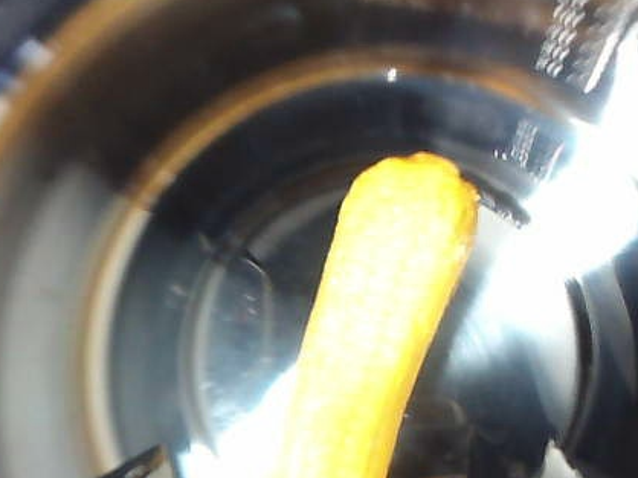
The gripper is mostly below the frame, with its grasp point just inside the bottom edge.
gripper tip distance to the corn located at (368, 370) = 48 millimetres.
